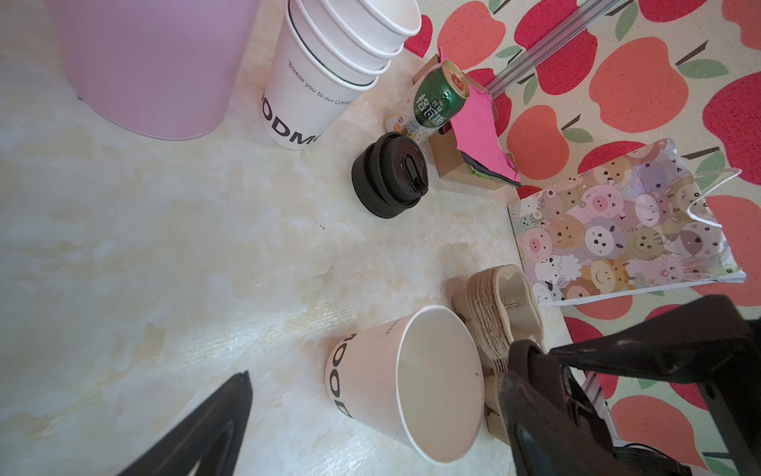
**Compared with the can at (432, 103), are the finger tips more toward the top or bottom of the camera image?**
The finger tips are nearer the bottom of the camera image than the can at (432, 103).

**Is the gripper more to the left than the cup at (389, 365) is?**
yes

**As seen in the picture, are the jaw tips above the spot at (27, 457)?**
Yes.

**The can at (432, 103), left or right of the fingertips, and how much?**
About 8.0cm right, I think.

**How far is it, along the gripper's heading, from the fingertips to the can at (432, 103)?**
31.7cm along the approach axis.

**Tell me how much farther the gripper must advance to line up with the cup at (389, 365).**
Roughly 5.0cm ahead of the tips.

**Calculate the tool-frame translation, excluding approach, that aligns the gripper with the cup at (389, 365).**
Move 1.1cm right and 5.3cm down.

